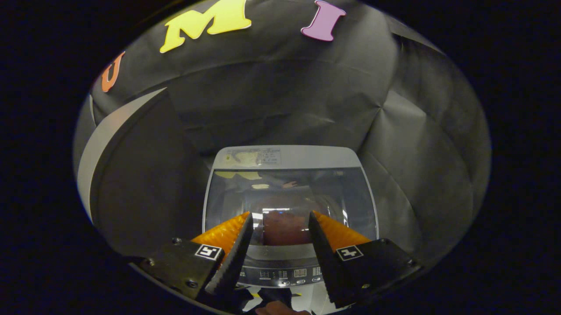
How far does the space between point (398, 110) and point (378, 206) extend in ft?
1.648

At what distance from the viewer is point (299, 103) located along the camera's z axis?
22.47 inches

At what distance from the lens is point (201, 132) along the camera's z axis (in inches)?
22.92

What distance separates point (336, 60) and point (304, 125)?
1.301ft

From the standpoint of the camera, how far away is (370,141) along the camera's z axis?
569 millimetres

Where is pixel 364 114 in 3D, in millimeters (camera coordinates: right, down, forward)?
(359, -232, 531)

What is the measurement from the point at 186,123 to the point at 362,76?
0.805 m

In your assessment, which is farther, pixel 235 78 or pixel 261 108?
pixel 261 108

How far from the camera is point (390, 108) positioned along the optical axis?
0.426m

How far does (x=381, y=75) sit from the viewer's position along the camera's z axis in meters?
0.376

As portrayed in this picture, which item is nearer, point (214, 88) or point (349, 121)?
point (214, 88)

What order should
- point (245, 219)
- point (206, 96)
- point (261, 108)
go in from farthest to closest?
1. point (261, 108)
2. point (206, 96)
3. point (245, 219)

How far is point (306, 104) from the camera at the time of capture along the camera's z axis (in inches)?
22.73

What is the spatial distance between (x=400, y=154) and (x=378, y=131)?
156 mm

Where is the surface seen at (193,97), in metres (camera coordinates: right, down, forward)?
(-0.365, -0.287, 0.425)

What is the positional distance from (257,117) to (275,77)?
0.223 m

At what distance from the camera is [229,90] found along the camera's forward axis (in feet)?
1.473

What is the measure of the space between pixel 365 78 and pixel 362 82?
0.030 metres

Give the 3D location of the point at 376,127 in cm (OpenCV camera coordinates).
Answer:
(41.0, -16.3, 51.9)

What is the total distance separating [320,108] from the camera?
591 mm

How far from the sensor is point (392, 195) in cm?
46.0

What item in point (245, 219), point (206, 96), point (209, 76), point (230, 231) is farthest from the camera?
point (206, 96)
